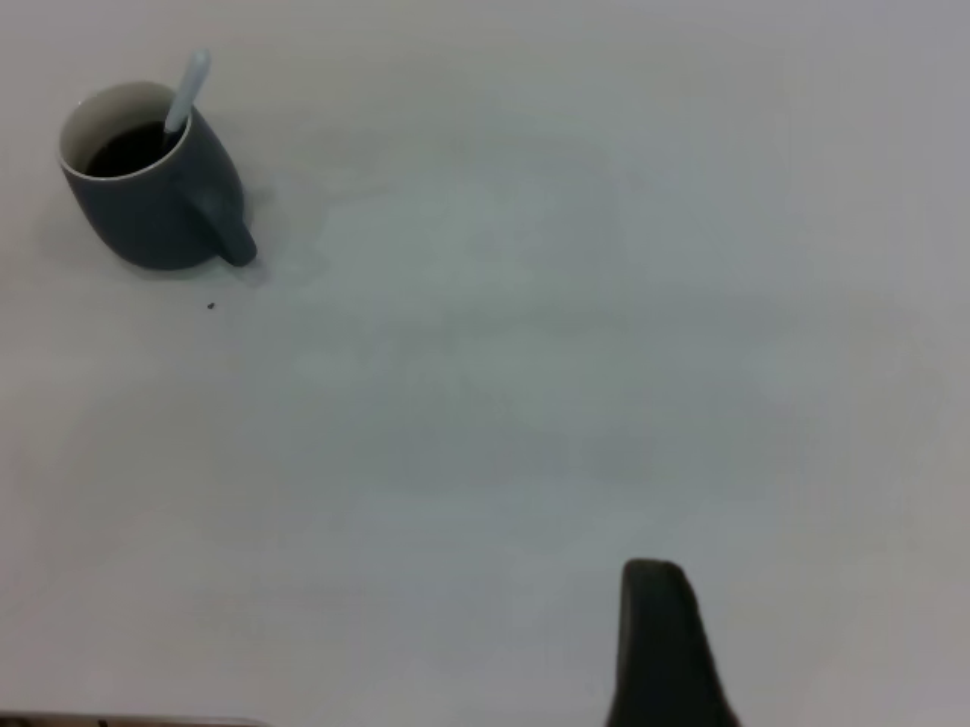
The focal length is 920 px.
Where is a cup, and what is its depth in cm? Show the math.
Pixel: (150, 206)
Endpoints: (88, 220), (225, 151)
Apparent span = √((225 - 88)² + (220 - 151)²) = 153 px
True span ≈ 9.3 cm
Depth = focal length · true span / apparent span = 920 · 9.3 / 153 = 55.9 cm
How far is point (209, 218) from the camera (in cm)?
56.0
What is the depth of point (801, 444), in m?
0.514
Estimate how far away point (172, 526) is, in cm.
51.4
